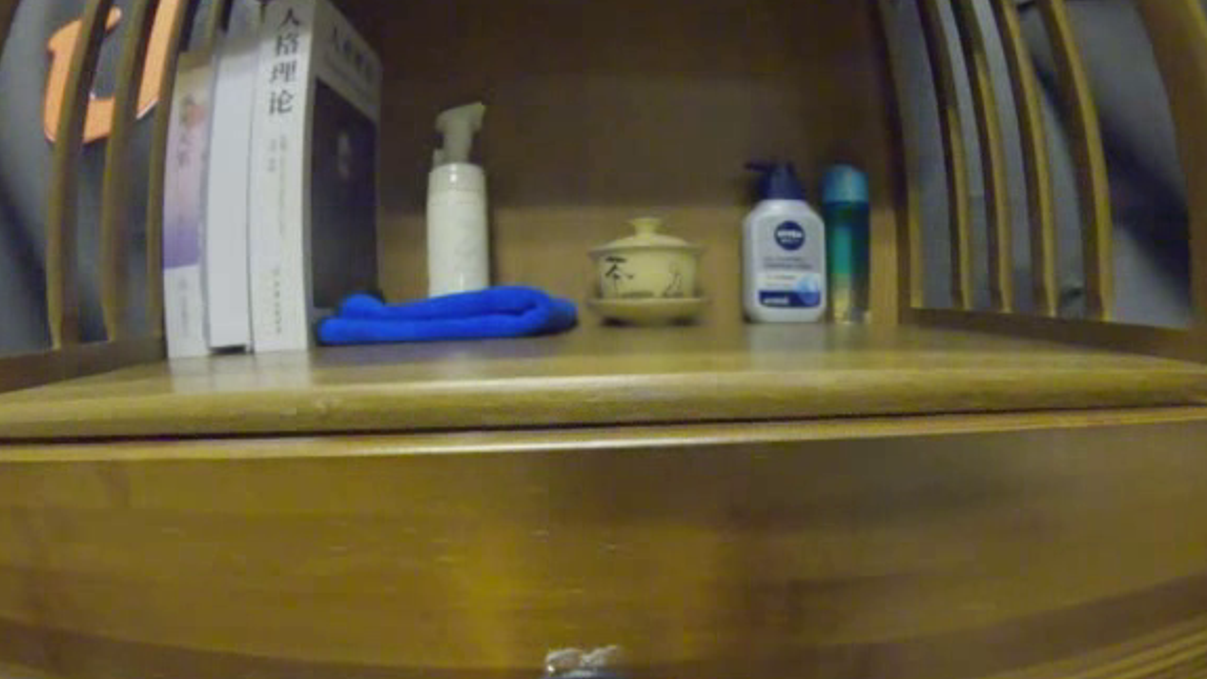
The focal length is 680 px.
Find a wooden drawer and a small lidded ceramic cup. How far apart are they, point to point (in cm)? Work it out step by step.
Wooden drawer: at (583, 572), depth ≈ 15.5 cm
Small lidded ceramic cup: at (644, 268), depth ≈ 44.1 cm
Offset in the image plane ≈ 17.0 cm
Depth offset = 44.1 − 15.5 = 28.6 cm
Straight-line distance = √(offset in the image plane² + depth offset²) = √(17.0² + 28.6²) = 33.3 cm
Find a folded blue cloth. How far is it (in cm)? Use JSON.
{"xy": [451, 318], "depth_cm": 38.1}
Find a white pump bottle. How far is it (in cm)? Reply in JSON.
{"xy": [457, 204], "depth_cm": 45.7}
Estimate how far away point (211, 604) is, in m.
0.151
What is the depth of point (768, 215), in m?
0.467
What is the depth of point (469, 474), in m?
0.150
